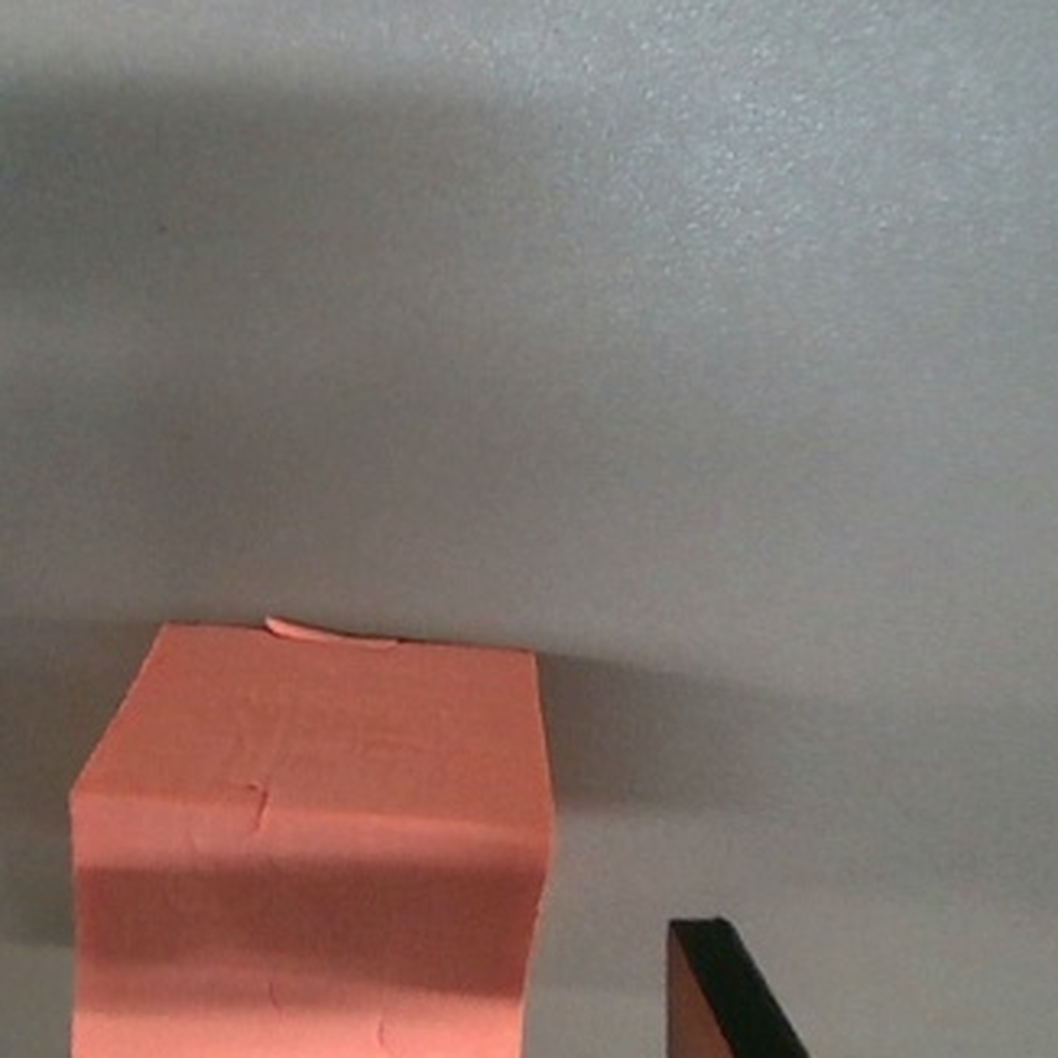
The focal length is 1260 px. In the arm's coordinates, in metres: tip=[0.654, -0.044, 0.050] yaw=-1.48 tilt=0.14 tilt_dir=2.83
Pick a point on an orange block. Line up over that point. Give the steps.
Orange block: at (309, 965)
Spot straight below the gripper: (302, 952)
Offset right in the image ≈ 0.001 m
Offset up in the image ≈ -0.001 m
Image right, in the arm's axes = (cos(yaw), sin(yaw)) = (cos(-1.48), sin(-1.48)) = (0.091, -0.996)
Image up, in the arm's axes = (-sin(yaw), cos(yaw)) = (0.996, 0.091)
Move = offset right × image right + offset up × image up = 0.001 × (0.091, -0.996) + (-0.001) × (0.996, 0.091) = (-0.001, -0.001) m
Target = tip + move = (0.654, -0.044) + (-0.001, -0.001) = (0.653, -0.045) m
Length of the move = √((-0.001)² + (-0.001)²) = 0.001 m
Lined up before the move (within 0.02 m)? 0.001 < 0.02, so yes
